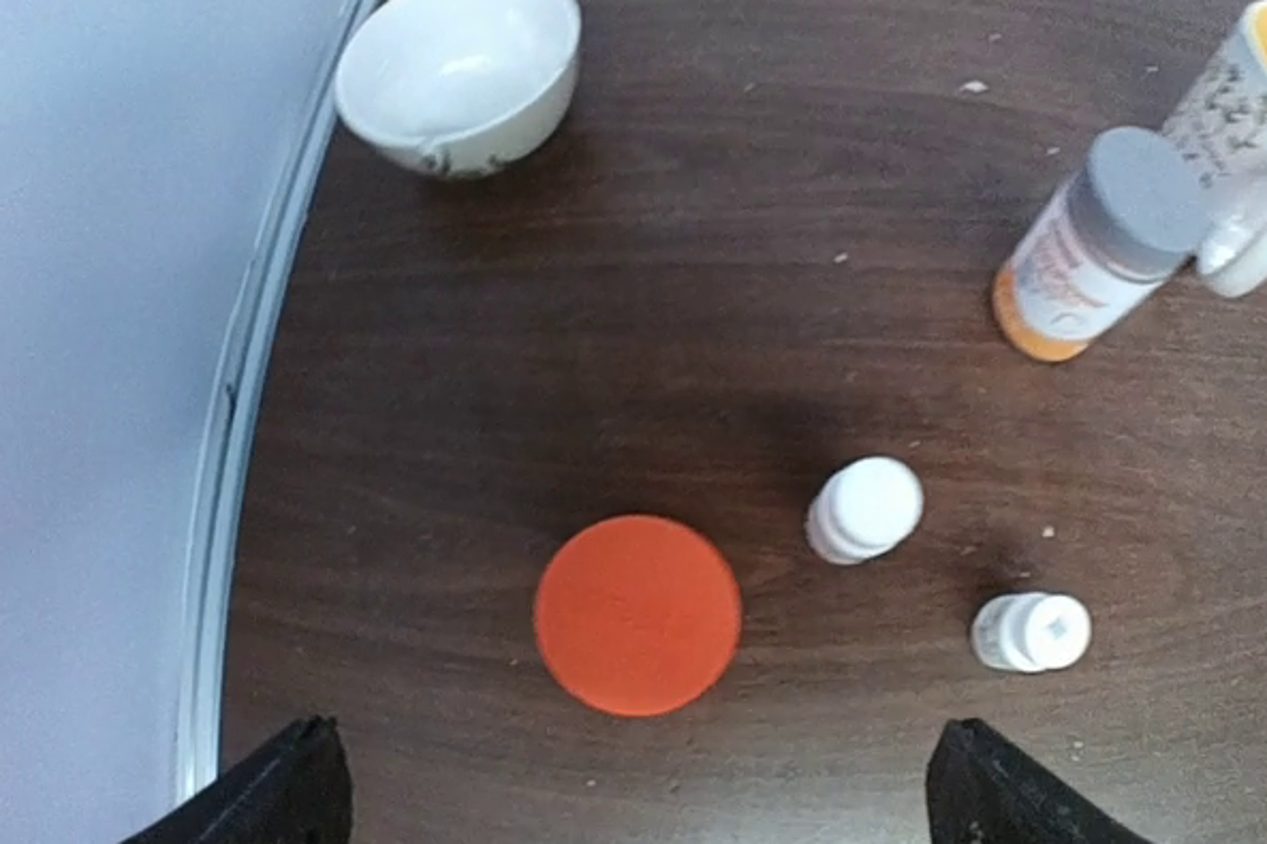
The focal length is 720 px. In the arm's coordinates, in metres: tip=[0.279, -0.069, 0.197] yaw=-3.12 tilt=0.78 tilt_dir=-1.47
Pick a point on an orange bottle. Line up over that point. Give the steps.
Orange bottle: at (637, 616)
Going straight down, the gripper lands at: (668, 720)
Error right in the picture ≈ -0.007 m
Error up in the picture ≈ 0.026 m
Picture right, in the arm's axes = (cos(yaw), sin(yaw)) = (cos(-3.12), sin(-3.12)) = (-1.000, -0.022)
Picture up, in the arm's axes = (-sin(yaw), cos(yaw)) = (0.022, -1.000)
Move = error right · picture right + error up · picture up = -0.007 · (-1.000, -0.022) + 0.026 · (0.022, -1.000) = (0.008, -0.026) m
Target = tip + move = (0.279, -0.069) + (0.008, -0.026) = (0.287, -0.095) m
Distance to move = √(0.008² + (-0.026)²) = 0.027 m
Lined up already (within 0.02 m)? 0.027 ≥ 0.02, so no
